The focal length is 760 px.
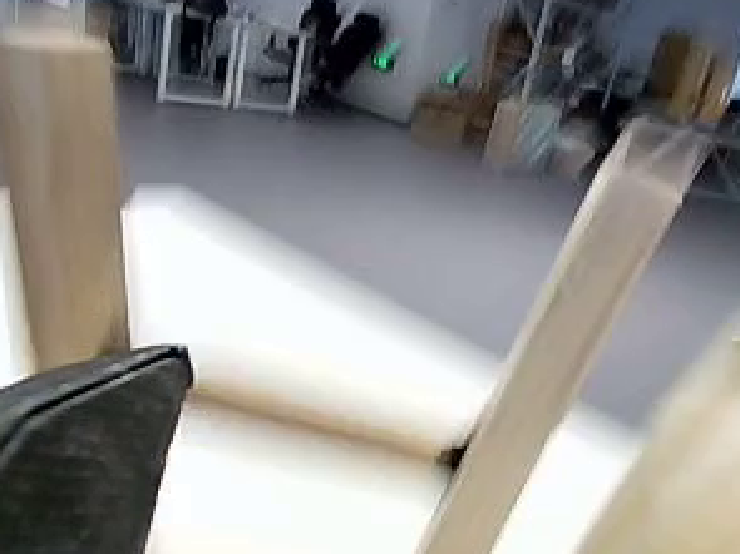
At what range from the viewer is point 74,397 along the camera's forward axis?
7.4 cm

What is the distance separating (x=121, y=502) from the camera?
3.21 inches

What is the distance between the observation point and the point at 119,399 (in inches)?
3.23

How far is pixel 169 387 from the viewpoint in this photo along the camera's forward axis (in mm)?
93

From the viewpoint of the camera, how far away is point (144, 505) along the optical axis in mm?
86
